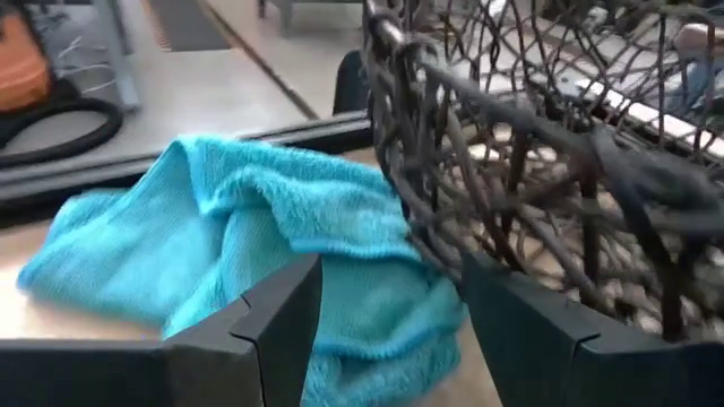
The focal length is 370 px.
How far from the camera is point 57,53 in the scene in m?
1.895

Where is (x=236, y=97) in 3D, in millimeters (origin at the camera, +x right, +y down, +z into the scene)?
(-731, -625, 2096)

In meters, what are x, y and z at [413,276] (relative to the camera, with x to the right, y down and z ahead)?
(0.023, 0.032, 0.170)

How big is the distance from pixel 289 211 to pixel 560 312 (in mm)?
123

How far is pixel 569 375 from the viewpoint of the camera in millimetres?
62

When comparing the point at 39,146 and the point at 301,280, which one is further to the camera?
the point at 39,146

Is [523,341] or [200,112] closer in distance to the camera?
[523,341]

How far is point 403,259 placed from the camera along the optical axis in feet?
0.563

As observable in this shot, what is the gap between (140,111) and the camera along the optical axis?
185.3 cm

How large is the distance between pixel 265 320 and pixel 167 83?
2.458 metres

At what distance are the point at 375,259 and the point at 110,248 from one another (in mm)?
123

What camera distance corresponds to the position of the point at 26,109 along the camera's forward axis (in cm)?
158.0

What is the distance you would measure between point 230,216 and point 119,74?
212.3 centimetres

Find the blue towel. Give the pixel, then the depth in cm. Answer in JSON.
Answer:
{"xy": [260, 231], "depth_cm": 16.9}

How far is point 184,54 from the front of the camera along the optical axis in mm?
2471

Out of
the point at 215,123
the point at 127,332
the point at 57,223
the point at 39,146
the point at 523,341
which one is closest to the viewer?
the point at 523,341

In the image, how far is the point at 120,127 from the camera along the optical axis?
5.563ft

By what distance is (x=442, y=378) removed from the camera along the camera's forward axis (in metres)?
0.146
